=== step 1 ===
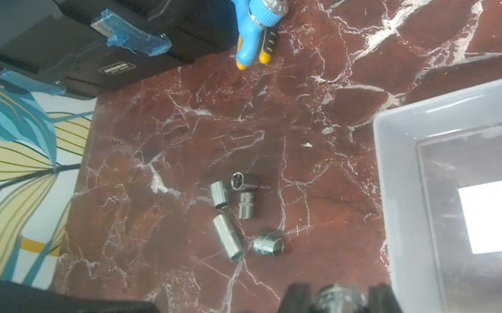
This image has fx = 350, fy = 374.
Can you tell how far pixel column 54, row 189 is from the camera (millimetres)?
727 millimetres
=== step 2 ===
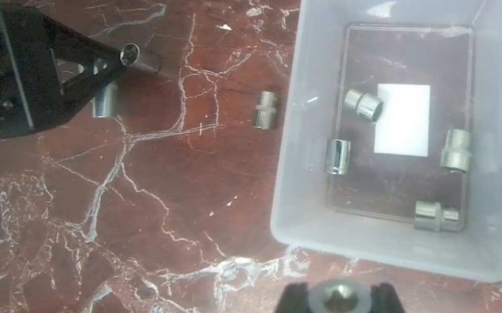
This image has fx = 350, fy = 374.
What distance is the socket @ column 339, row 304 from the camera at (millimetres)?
85 millimetres
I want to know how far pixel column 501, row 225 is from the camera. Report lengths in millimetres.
135 millimetres
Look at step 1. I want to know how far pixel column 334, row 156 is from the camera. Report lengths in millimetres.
338 millimetres
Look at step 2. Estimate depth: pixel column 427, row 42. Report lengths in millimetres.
212 millimetres
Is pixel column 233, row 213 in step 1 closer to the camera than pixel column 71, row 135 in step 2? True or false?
false
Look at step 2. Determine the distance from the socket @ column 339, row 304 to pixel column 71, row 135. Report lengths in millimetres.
316 millimetres
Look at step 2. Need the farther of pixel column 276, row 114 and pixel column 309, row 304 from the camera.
pixel column 276, row 114
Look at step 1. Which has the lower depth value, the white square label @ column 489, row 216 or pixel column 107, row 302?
pixel column 107, row 302
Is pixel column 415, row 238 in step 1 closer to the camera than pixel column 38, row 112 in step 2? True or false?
false
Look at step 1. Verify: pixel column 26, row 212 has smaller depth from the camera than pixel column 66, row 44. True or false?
false
